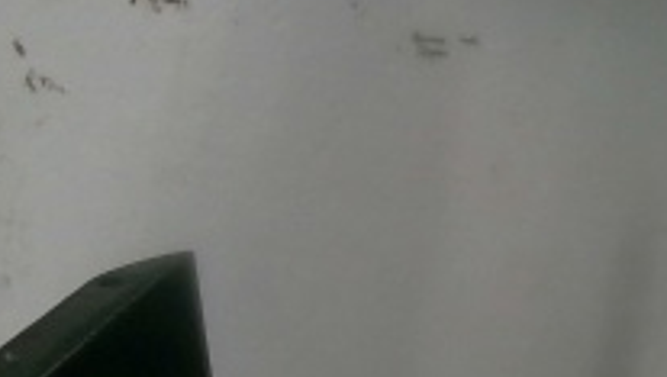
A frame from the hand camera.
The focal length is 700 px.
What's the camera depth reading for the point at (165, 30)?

From where the picture was taken, the point at (165, 30) is about 18.8 cm away.

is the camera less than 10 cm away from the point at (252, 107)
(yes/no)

No.

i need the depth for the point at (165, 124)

The range from the camera to the point at (165, 124) is 18.5 cm.

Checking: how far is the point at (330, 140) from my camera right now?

The distance from the camera to the point at (330, 140) is 17.5 cm.

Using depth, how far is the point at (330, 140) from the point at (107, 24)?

The direct distance between the point at (330, 140) and the point at (107, 24) works out to 6.4 cm.

